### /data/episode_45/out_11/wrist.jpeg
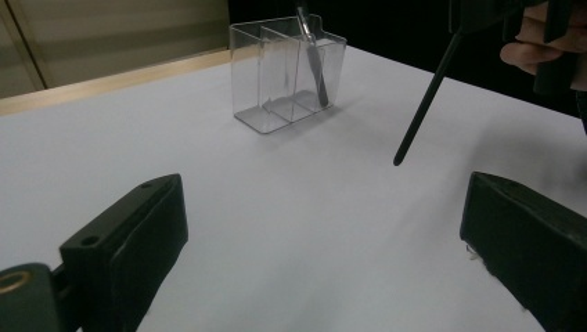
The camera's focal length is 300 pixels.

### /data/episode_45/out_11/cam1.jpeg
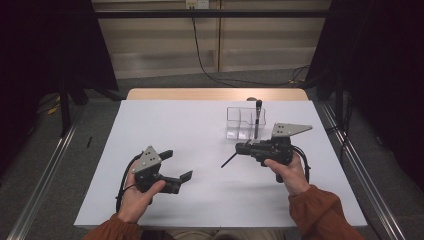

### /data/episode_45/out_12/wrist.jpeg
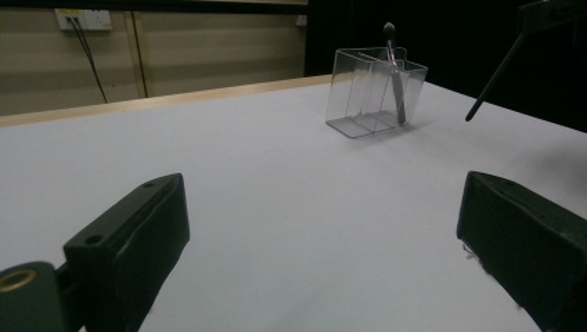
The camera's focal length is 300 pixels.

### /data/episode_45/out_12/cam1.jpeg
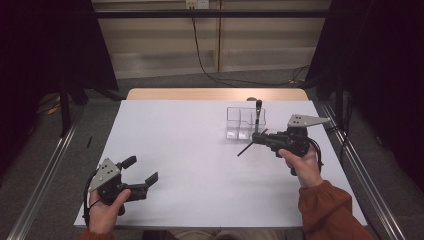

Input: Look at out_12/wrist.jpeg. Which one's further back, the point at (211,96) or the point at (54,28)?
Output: The point at (54,28)
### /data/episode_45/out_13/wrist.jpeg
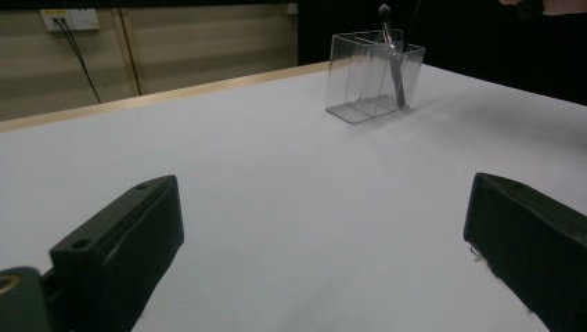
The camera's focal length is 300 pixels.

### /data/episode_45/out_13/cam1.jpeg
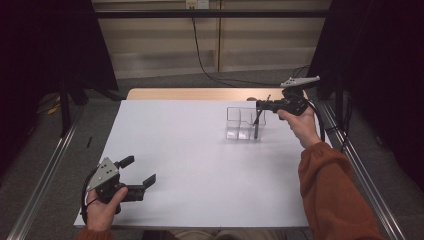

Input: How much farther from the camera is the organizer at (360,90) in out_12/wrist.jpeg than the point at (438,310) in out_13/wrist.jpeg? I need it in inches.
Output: 7.1 inches
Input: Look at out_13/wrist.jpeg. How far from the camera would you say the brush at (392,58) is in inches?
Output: ~14.7 inches
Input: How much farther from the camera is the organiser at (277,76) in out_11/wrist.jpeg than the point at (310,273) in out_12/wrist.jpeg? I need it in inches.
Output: 3.4 inches
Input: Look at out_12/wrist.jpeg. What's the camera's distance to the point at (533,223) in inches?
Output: ~2.7 inches
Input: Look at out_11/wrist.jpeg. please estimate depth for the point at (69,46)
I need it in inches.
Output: ~47.9 inches
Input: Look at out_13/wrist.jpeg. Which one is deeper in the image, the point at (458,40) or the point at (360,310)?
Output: The point at (458,40)
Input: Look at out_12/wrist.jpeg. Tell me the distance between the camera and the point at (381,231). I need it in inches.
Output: ~10.0 inches
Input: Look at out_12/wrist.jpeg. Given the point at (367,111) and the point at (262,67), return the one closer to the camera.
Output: The point at (367,111)
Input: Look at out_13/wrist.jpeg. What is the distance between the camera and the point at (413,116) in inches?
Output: ~16.7 inches
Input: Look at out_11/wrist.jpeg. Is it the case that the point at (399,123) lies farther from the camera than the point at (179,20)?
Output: No
